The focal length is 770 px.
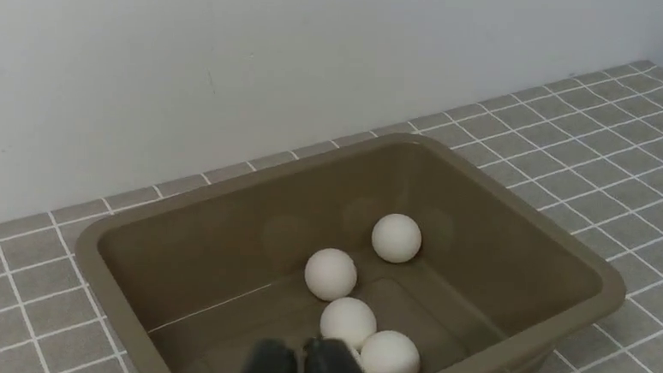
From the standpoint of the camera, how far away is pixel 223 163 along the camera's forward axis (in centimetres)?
73.3

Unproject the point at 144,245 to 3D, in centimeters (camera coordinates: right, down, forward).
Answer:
(-12.9, 4.0, 52.5)

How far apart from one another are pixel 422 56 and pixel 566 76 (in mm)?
267

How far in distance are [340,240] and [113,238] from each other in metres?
0.201

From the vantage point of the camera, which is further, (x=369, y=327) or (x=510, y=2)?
(x=510, y=2)

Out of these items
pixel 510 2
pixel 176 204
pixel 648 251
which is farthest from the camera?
pixel 510 2

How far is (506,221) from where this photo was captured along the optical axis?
567mm

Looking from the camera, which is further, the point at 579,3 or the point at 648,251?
the point at 579,3

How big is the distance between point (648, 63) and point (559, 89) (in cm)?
16.3

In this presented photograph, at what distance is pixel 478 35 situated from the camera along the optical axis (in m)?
0.835

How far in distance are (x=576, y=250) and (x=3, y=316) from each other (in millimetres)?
404

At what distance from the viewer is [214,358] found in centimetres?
53.8

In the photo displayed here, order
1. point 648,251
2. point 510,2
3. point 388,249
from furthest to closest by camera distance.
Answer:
1. point 510,2
2. point 648,251
3. point 388,249

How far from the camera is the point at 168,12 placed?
60.3 cm

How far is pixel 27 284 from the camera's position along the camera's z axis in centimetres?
57.9

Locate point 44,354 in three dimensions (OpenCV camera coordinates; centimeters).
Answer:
(-19.9, 11.7, 52.6)

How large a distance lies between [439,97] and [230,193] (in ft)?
1.234

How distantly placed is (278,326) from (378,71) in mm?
316

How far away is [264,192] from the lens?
567 millimetres

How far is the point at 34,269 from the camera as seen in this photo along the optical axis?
1.944 ft

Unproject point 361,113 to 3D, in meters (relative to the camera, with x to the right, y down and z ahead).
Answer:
(0.030, -0.076, 0.803)

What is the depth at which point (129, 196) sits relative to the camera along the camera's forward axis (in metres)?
0.686

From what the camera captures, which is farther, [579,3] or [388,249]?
[579,3]
